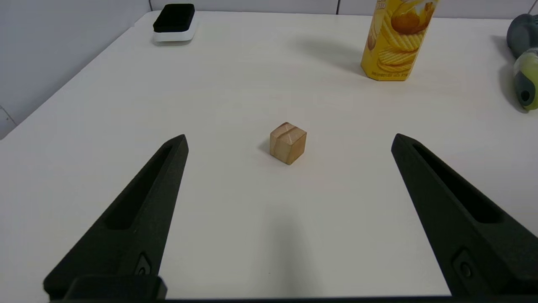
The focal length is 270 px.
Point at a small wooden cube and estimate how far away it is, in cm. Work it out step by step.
Location: (287, 143)
Edge pixels: (277, 159), (296, 126)
Span in the image = √((296 − 277)² + (159 − 126)²) = 38 px
Actual span ≈ 3.5 cm
Distance from the camera = focal length × actual span ÷ span in the image = 270 × 3.5 ÷ 38 = 24.9 cm
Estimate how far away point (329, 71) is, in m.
0.399
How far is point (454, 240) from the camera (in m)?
0.080
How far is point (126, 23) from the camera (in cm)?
52.4
